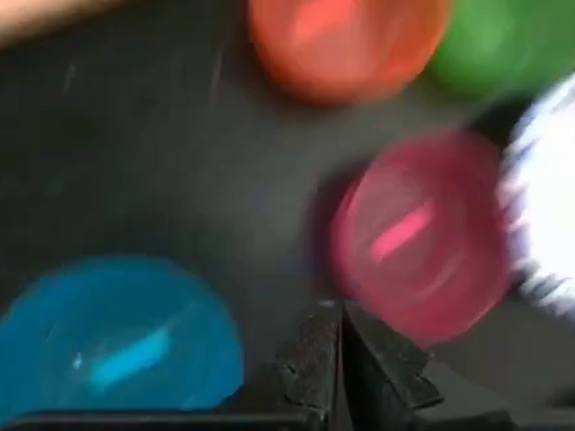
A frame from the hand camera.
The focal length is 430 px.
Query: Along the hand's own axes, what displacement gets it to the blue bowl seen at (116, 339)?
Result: left by 0.120 meters / down by 0.085 meters / forward by 0.125 meters
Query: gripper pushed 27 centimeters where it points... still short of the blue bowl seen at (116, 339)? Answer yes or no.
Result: no
